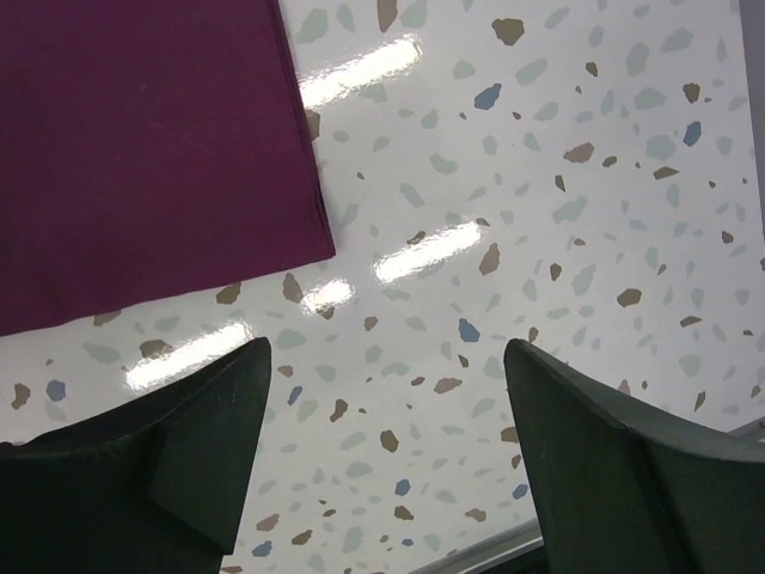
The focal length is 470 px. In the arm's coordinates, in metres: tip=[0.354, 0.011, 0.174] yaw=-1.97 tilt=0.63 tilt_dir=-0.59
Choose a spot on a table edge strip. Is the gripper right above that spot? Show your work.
Table edge strip: at (478, 554)
Going straight down, the gripper lands at: (357, 256)
Offset right in the picture: about 0.099 m
Offset up in the picture: about -0.266 m
Picture right, in the arm's axes = (cos(yaw), sin(yaw)) = (cos(-1.97), sin(-1.97)) = (-0.389, -0.921)
Picture up, in the arm's axes = (-sin(yaw), cos(yaw)) = (0.921, -0.389)
Move = offset right * picture right + offset up * picture up = 0.099 * (-0.389, -0.921) + (-0.266) * (0.921, -0.389) = (-0.283, 0.012) m
New position = tip + move = (0.354, 0.011) + (-0.283, 0.012) = (0.071, 0.023) m
Length of the move = sqrt((-0.283)^2 + 0.012^2) = 0.283 m
Lined up (within 0.02 m)? 0.283 >= 0.02, so no
